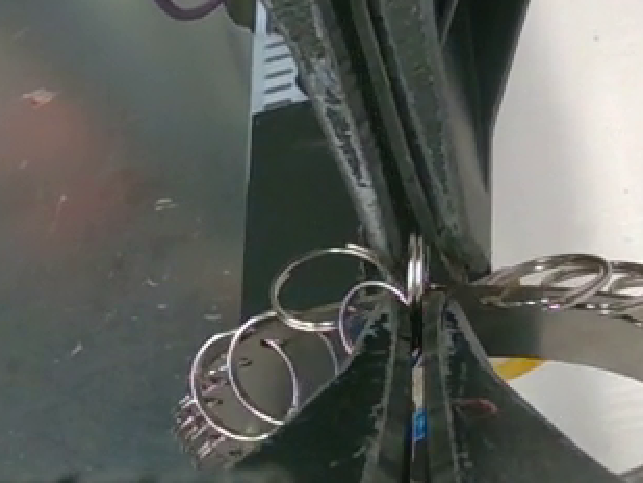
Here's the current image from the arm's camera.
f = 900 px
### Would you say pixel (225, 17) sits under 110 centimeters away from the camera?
Yes

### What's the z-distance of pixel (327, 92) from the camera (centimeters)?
Roughly 14.3 centimeters

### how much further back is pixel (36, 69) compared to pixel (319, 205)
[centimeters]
Roughly 13.9 centimeters

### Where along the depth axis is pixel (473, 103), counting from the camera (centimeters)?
Roughly 16.2 centimeters

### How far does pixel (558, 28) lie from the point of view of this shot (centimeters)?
Roughly 46.1 centimeters

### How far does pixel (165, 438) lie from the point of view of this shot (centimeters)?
Roughly 44.1 centimeters

